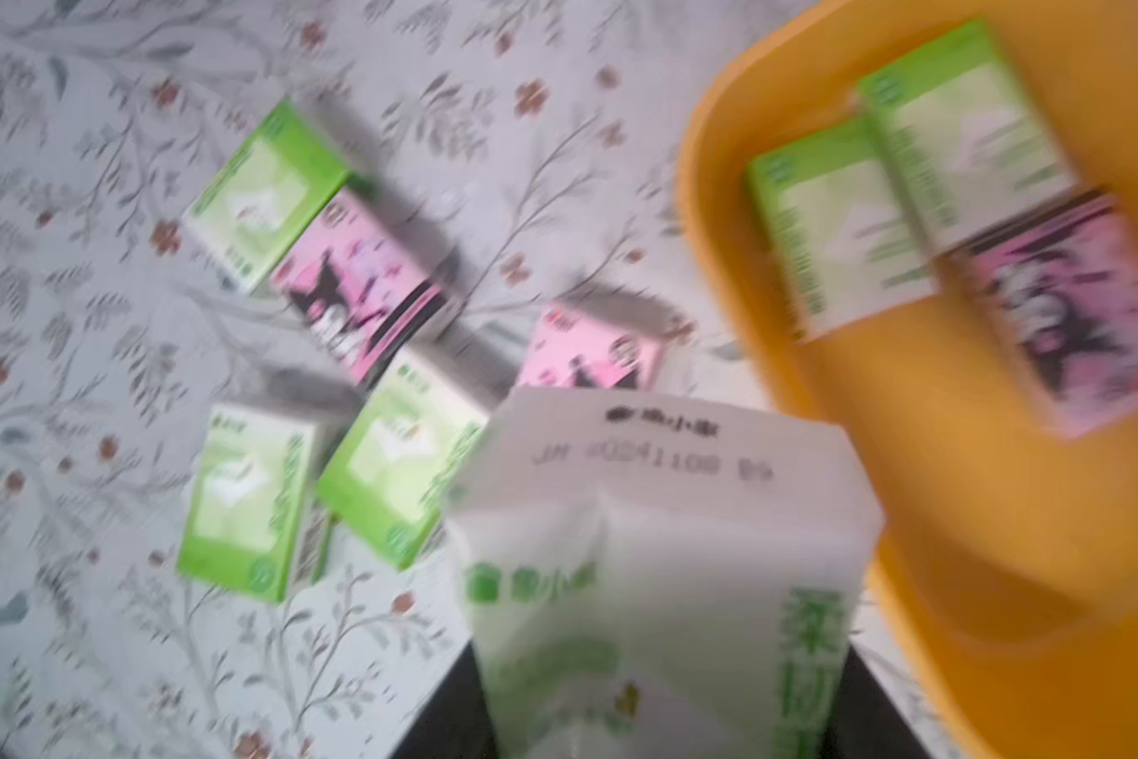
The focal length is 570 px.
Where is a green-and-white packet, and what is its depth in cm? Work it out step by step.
Pixel: (665, 531)
Edge pixels: (463, 603), (854, 603)
Apparent span = 854 - 463 = 391 px
Actual span: about 4.2 cm
Depth = focal length * actual span / apparent span = 570 * 4.2 / 391 = 6.1 cm
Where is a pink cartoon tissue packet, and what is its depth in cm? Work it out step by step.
Pixel: (586, 351)
Edge pixels: (531, 341), (653, 381)
Apparent span = sqrt((653 - 531)^2 + (381 - 341)^2) = 128 px
Actual span: about 5.5 cm
Depth = focal length * actual span / apparent span = 570 * 5.5 / 128 = 24.5 cm
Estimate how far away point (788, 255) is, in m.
0.23
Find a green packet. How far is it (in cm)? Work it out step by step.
Pixel: (970, 147)
Edge pixels: (917, 49), (1007, 219)
Apparent span = sqrt((1007 - 917)^2 + (219 - 49)^2) = 192 px
Actual span: about 7.3 cm
Depth = focal length * actual span / apparent span = 570 * 7.3 / 192 = 21.7 cm
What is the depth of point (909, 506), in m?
0.23
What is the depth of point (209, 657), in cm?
27.3
